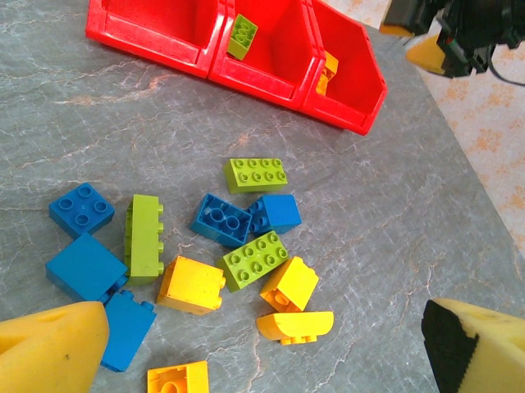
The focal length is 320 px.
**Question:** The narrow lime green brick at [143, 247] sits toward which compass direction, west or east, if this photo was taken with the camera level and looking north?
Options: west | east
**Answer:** west

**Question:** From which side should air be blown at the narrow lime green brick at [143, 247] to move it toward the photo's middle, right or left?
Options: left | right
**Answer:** left

